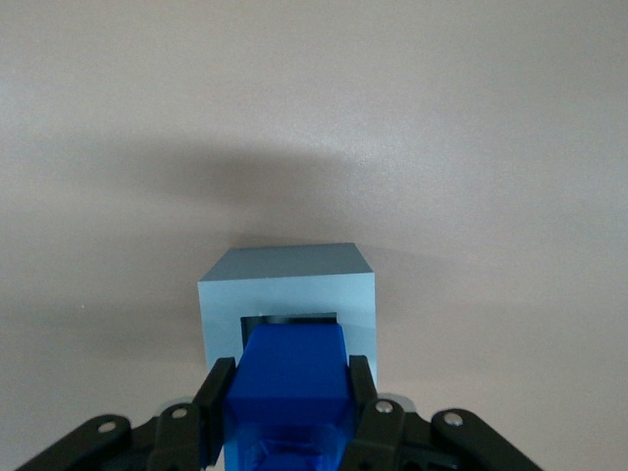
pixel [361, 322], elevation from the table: 7.9 centimeters
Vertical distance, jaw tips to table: 11.8 centimeters
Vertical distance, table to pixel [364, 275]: 8.0 centimeters
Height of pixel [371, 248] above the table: 0.0 centimeters
